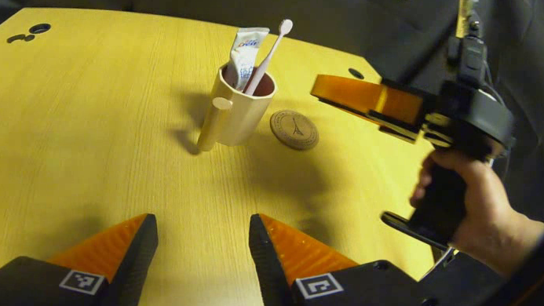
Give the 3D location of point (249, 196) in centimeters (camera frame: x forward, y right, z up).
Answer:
(31.2, -2.6, -6.2)

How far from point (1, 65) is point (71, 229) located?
37.8 centimetres

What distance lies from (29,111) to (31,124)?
3.2 centimetres

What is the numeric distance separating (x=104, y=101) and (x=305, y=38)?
580 millimetres

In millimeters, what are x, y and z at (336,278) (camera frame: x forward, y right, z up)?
(87, 29, -57)

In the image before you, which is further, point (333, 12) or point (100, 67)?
point (333, 12)

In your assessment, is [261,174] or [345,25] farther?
[345,25]

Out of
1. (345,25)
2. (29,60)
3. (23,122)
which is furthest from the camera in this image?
(345,25)

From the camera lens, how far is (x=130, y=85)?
336 mm

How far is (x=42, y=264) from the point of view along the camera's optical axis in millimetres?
60

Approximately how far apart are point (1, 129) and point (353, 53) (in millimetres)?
927

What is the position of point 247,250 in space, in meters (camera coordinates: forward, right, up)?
(0.269, -0.021, -0.128)

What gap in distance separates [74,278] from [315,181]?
0.339m

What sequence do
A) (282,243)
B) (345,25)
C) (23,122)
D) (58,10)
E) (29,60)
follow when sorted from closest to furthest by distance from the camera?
(282,243) < (23,122) < (29,60) < (58,10) < (345,25)

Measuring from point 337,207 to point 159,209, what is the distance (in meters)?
0.242

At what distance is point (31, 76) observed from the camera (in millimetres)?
249

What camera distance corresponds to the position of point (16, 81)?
229 millimetres

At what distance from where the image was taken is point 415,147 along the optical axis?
0.569 metres

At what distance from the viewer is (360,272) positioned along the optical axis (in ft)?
0.294

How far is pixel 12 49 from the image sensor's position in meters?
0.246

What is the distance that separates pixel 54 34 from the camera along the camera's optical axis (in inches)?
12.48

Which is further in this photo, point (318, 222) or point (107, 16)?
point (107, 16)

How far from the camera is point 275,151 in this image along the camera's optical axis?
378 millimetres
